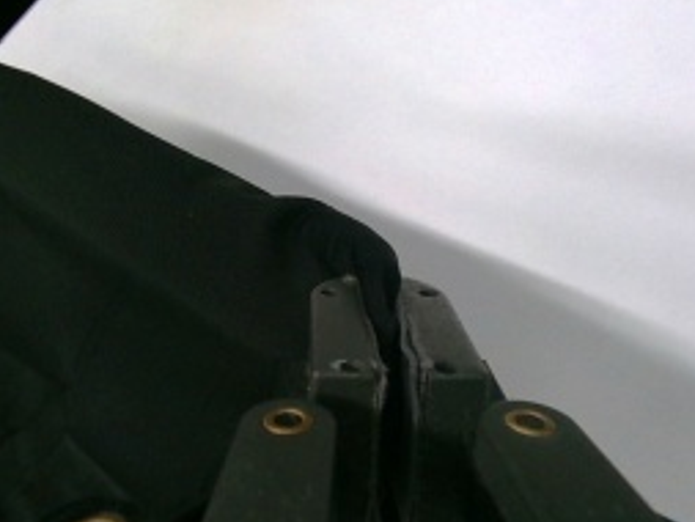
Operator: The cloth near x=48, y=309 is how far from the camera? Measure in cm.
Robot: 17.9
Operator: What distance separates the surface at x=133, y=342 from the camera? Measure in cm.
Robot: 16.8
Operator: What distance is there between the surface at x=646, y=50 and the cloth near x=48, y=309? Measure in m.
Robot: 0.193
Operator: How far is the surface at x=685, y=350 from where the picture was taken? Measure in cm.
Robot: 12.8
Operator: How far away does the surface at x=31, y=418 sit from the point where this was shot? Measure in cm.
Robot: 17.8
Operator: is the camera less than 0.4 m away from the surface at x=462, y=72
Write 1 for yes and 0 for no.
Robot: 1
